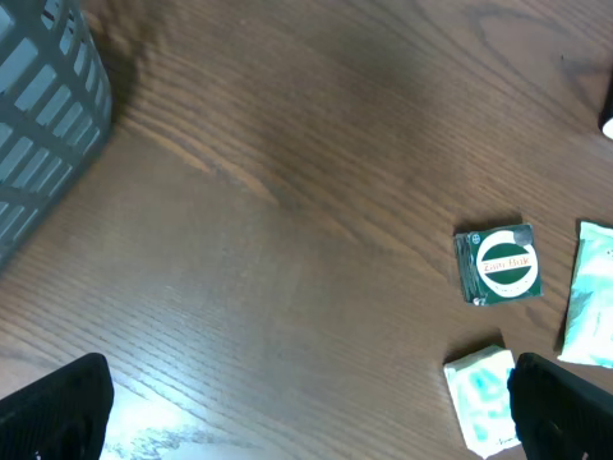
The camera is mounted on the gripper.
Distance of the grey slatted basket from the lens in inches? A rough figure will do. 7 inches
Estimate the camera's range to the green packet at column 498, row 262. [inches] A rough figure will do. 14 inches
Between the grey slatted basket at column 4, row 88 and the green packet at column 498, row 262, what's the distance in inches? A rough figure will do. 14 inches
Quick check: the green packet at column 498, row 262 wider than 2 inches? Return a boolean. true
